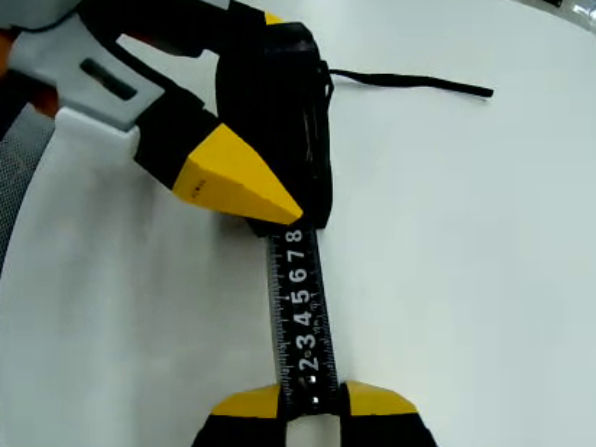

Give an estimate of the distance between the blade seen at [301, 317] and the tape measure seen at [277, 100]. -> Around 87 mm.
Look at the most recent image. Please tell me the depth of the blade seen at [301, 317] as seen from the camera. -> Around 121 mm.
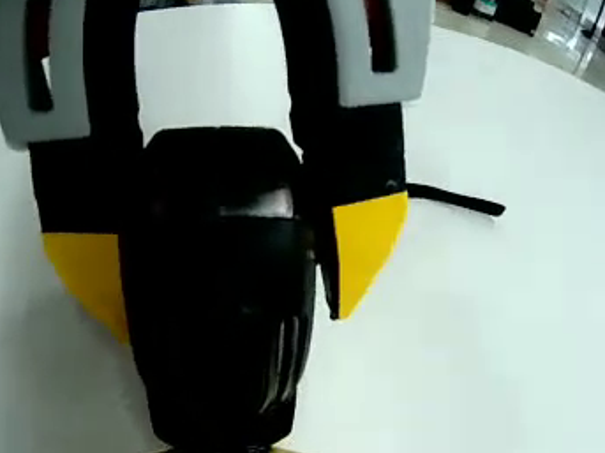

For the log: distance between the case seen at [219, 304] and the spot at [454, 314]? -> Around 133 mm.
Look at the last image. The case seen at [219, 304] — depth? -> Around 73 mm.
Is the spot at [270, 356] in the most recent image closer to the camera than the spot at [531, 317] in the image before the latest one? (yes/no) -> Yes.
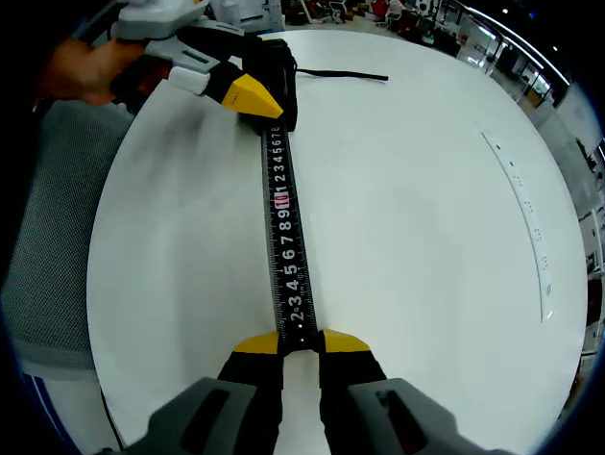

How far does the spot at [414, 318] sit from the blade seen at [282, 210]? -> Around 122 mm.
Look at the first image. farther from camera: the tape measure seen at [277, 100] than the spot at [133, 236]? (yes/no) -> No.
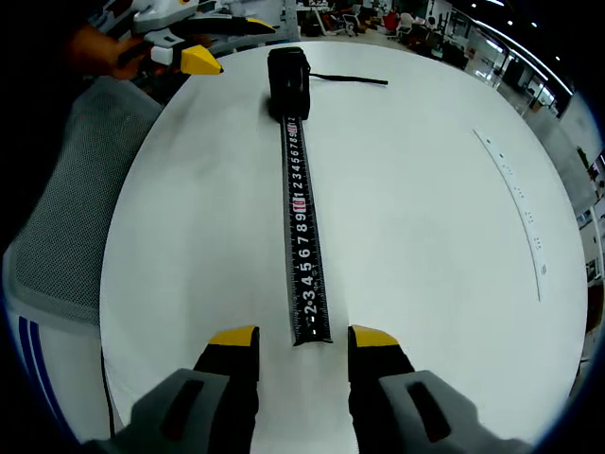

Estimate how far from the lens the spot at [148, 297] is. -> Around 143 mm.
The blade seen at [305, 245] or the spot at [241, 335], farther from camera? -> The blade seen at [305, 245].
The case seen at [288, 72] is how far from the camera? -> Around 163 mm.
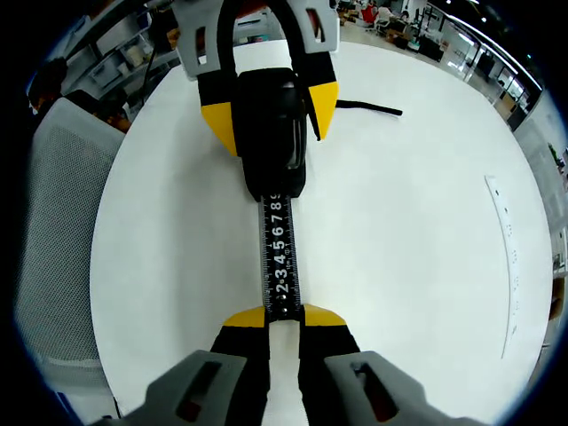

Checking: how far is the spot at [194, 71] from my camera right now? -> Around 81 mm.
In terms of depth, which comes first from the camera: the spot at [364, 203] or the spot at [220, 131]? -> The spot at [220, 131].
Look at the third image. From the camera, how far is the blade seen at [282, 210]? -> Around 127 mm.
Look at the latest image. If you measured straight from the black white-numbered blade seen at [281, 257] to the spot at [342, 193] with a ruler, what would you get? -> Around 76 mm.
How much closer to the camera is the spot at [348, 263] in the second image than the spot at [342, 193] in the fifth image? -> 52 mm.
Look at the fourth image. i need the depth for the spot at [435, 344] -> Around 117 mm.
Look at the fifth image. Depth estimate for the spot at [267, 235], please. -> Around 128 mm.
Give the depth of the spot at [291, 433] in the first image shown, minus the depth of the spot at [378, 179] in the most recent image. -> -45 mm.
